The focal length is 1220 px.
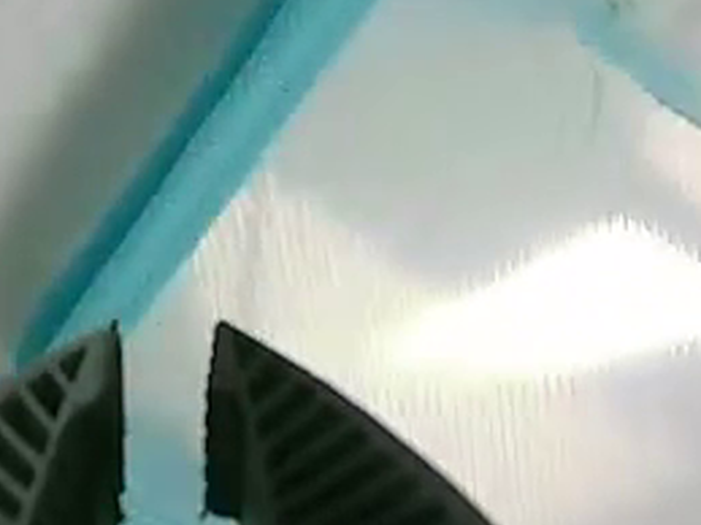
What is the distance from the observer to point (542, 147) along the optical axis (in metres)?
0.23

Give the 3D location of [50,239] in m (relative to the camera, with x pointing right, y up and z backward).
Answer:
(-0.056, 0.004, -0.225)

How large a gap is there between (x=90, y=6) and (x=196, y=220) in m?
0.04

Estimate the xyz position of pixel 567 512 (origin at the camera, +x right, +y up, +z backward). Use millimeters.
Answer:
(42, -49, -261)

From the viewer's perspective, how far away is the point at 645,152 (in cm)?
22.7

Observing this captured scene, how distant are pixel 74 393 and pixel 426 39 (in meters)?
0.11

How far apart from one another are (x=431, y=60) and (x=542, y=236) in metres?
0.04

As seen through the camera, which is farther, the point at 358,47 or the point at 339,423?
the point at 358,47

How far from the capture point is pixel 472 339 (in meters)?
0.24

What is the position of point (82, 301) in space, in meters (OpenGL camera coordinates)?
(-0.051, -0.008, -0.230)

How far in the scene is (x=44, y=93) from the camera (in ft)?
0.70

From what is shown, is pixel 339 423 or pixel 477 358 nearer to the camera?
pixel 339 423

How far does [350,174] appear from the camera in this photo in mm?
225

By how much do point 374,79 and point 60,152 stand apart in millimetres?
58

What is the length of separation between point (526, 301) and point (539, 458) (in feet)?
0.12

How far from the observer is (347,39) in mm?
210

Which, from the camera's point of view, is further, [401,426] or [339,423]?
[401,426]

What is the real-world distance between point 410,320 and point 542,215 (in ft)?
0.10

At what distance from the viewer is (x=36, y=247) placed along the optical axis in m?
0.23

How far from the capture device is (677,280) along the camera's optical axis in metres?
0.24

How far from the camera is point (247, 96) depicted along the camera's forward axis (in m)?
0.21
